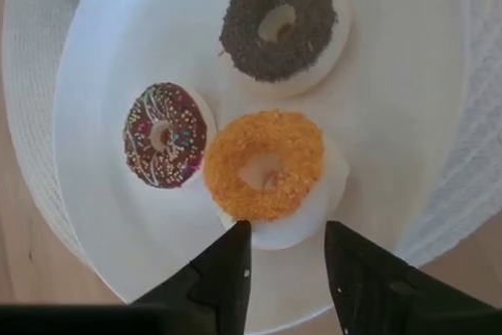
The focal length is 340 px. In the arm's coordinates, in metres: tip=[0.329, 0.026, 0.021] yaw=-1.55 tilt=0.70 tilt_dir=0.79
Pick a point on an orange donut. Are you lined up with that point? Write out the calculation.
Orange donut: at (265, 165)
Spot straight below the gripper: (301, 240)
Error right in the picture ≈ -0.010 m
Error up in the picture ≈ 0.025 m
Picture right, in the arm's axes = (cos(yaw), sin(yaw)) = (cos(-1.55), sin(-1.55)) = (0.021, -1.000)
Picture up, in the arm's axes = (-sin(yaw), cos(yaw)) = (1.000, 0.021)
Move = error right × picture right + error up × picture up = -0.010 × (0.021, -1.000) + 0.025 × (1.000, 0.021) = (0.025, 0.011) m
Goal = tip + move = (0.329, 0.026) + (0.025, 0.011) = (0.354, 0.037) m
Length of the move = √(0.025² + 0.011²) = 0.027 m
Lined up (within 0.02 m)? 0.027 ≥ 0.02, so no
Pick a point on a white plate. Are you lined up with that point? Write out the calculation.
White plate: at (395, 135)
Spot straight below the gripper: (301, 240)
Error right in the picture ≈ 0.031 m
Error up in the picture ≈ 0.034 m
Picture right, in the arm's axes = (cos(yaw), sin(yaw)) = (cos(-1.55), sin(-1.55)) = (0.021, -1.000)
Picture up, in the arm's axes = (-sin(yaw), cos(yaw)) = (1.000, 0.021)
Move = error right × picture right + error up × picture up = 0.031 × (0.021, -1.000) + 0.034 × (1.000, 0.021) = (0.035, -0.030) m
Goal = tip + move = (0.329, 0.026) + (0.035, -0.030) = (0.364, -0.004) m
Length of the move = √(0.035² + (-0.030)²) = 0.046 m
Lined up (within 0.02 m)? 0.046 ≥ 0.02, so no
